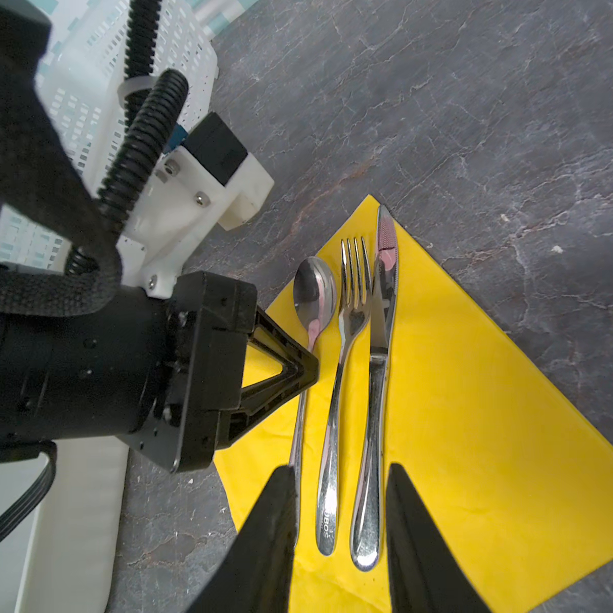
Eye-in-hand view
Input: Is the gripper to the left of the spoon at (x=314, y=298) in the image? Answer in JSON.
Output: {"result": false}
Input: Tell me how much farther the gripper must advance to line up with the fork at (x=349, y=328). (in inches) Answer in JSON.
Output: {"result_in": 5}
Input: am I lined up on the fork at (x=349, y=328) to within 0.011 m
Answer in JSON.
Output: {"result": false}
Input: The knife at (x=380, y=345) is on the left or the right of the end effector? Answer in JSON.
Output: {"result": "right"}
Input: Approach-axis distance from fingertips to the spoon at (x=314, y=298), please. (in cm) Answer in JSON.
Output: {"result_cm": 14}
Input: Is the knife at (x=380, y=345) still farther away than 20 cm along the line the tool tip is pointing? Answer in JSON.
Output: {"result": false}
